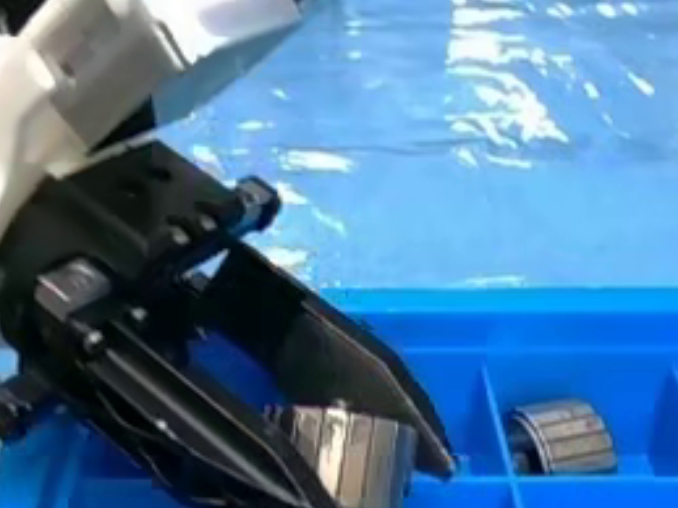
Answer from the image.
Prompt: What is the distance between the camera and the spot at 273,399, in centimetres?
Response: 26.1 cm

Prompt: Depth of the spot at 553,234 minus depth of the spot at 231,3, in centimetres?
Response: 22.2 cm

Prompt: Is the spot at 430,265 or is the spot at 184,386 the farther one from the camera?
Response: The spot at 430,265

Prompt: If you measured from the camera, would the spot at 179,443 or the spot at 464,375 be closer?
Response: The spot at 179,443

Prompt: Tell me how far it is between the spot at 184,386 and the spot at 430,265. I need it in centimetres.
Response: 20.0 cm

Prompt: How far is the spot at 231,3 located from the spot at 273,399, in centimetres?
Response: 10.6 cm

Prompt: If you stretched a string from the spot at 464,375 straight to the spot at 179,443, how long would it be, in centimetres?
Response: 9.5 cm

